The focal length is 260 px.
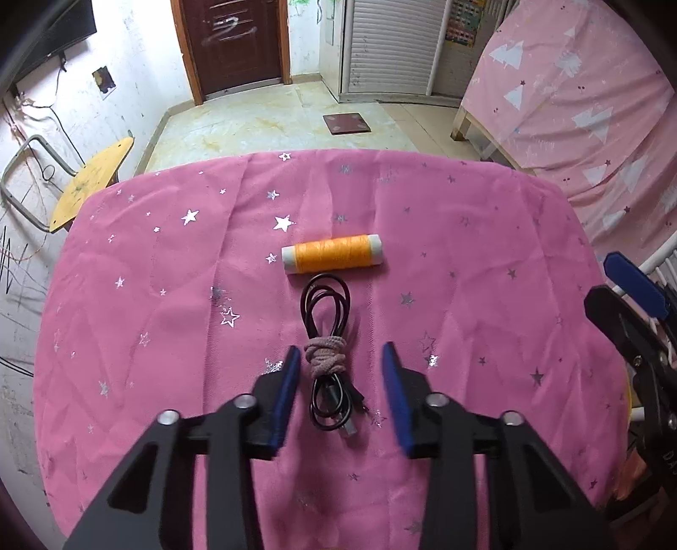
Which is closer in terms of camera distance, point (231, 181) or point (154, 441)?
point (154, 441)

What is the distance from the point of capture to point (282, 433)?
7.3 centimetres

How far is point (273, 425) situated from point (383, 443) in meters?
0.070

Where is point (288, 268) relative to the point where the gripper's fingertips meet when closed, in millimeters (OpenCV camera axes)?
(-28, -46, 9)

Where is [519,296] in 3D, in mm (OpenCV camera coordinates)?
(127, 6, 153)

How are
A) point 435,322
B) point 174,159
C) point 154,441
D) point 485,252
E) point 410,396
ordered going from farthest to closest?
point 174,159, point 485,252, point 435,322, point 410,396, point 154,441

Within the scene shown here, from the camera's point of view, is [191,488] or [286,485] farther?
[286,485]

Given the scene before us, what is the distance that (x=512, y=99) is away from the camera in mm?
868

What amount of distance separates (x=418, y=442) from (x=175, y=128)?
2.350 m

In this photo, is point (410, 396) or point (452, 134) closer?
point (410, 396)

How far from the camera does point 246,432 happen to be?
2.67 inches

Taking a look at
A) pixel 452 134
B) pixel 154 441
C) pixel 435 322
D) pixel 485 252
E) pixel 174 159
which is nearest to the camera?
pixel 154 441

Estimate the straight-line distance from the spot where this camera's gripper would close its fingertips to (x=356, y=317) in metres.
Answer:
0.024

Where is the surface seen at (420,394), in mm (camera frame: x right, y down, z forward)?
(29, 38, 85)

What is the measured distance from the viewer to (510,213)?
18.4 centimetres

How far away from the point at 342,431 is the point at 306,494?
4.0 cm

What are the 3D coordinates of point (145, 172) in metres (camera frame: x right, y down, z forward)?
(-1.317, -0.782, 1.261)

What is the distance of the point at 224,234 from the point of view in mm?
159

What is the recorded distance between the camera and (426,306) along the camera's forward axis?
0.481 feet

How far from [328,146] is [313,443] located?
59.45 inches

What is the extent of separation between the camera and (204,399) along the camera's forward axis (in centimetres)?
11.6

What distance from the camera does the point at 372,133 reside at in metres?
1.415

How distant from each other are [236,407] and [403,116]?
2.016 meters

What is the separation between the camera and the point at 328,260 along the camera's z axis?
0.465 ft

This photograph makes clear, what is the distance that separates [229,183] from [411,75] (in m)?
2.082

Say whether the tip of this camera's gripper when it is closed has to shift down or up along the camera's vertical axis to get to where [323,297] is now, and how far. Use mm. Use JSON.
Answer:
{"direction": "up", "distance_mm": 30}

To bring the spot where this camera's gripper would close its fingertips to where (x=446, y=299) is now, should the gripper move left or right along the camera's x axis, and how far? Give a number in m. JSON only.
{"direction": "right", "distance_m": 0.065}
